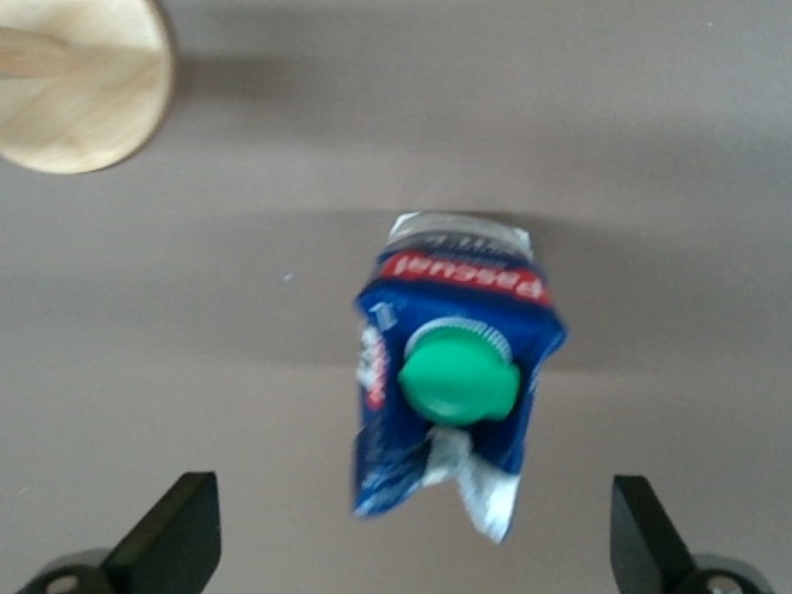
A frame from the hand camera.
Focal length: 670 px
Operator: What's the left-right separation from the fingertips to the round green cap located at (457,379)? Use a full sentence.
Robot: Centering the tool tip on the round green cap located at (457,379) calls for a sideways translation of 0.4 inches right.
Operator: how far is the round green cap located at (457,379) in front of gripper along the direction its pointing
Use a full sentence.
Robot: In the pointing direction, the distance still to close between the jaws and the round green cap located at (457,379) is 1.7 inches.
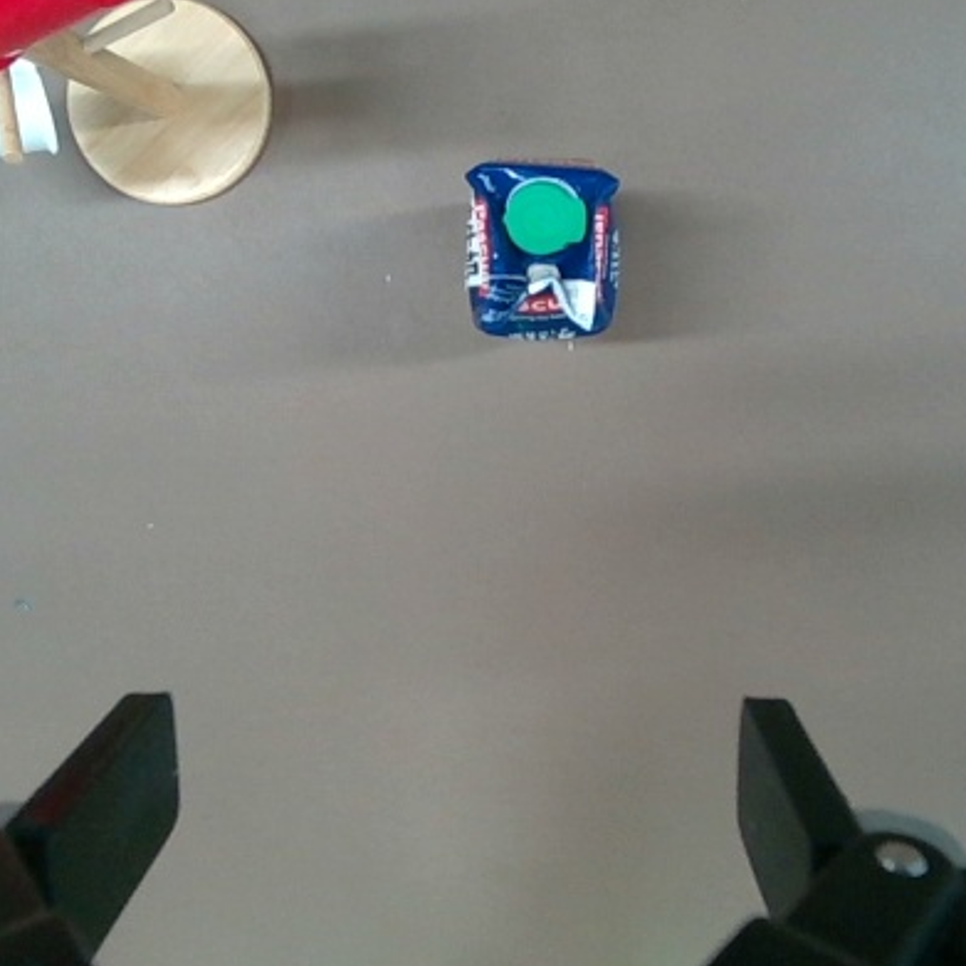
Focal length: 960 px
Operator: What's the left-right separation from the fingertips to the round green cap located at (544,211)? Use a full sentence.
Robot: Centering the tool tip on the round green cap located at (544,211) calls for a sideways translation of 0.9 inches right.
Operator: how far is the round green cap located at (544,211) in front of gripper along the direction its pointing
Use a full sentence.
Robot: In the pointing direction, the distance still to close between the jaws and the round green cap located at (544,211) is 10.3 inches.
